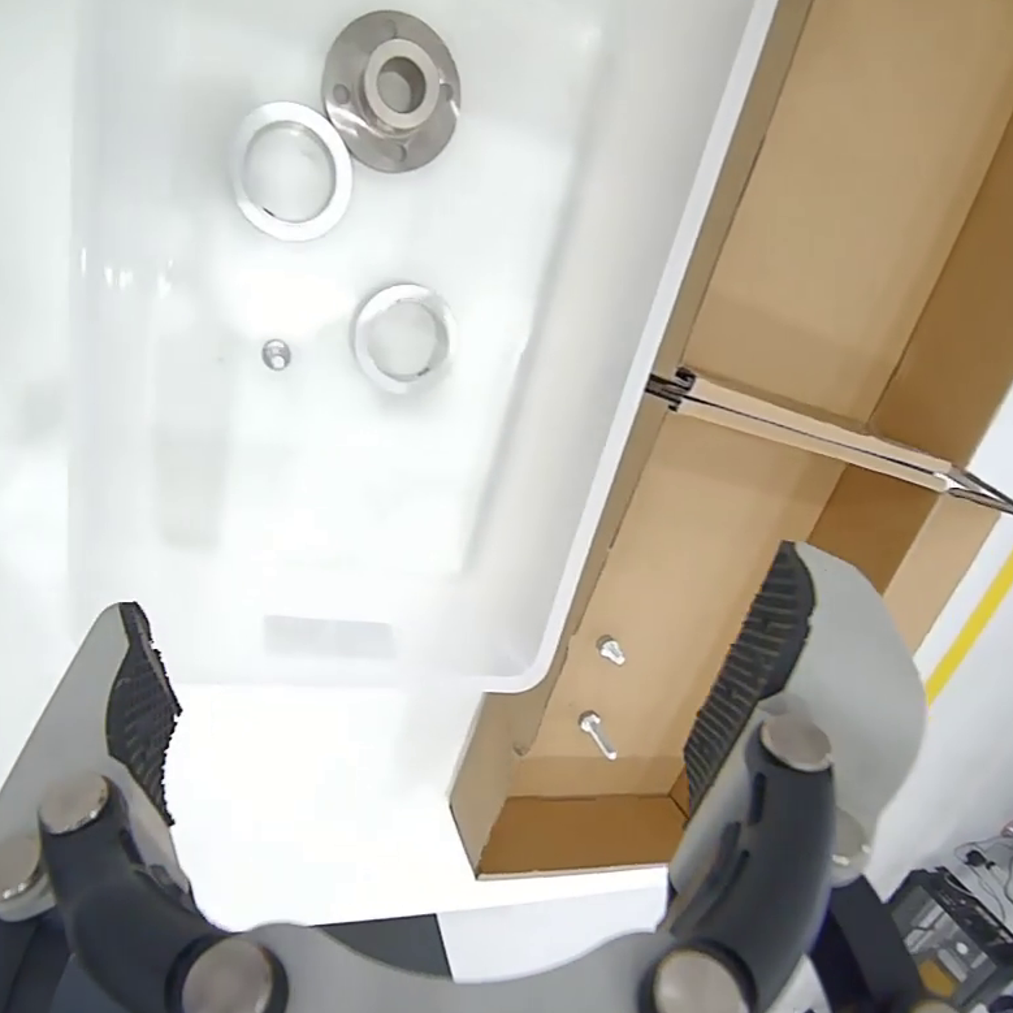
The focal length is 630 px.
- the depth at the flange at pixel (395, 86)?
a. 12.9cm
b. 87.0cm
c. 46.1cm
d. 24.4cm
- d.
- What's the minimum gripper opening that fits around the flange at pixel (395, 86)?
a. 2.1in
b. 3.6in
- a.
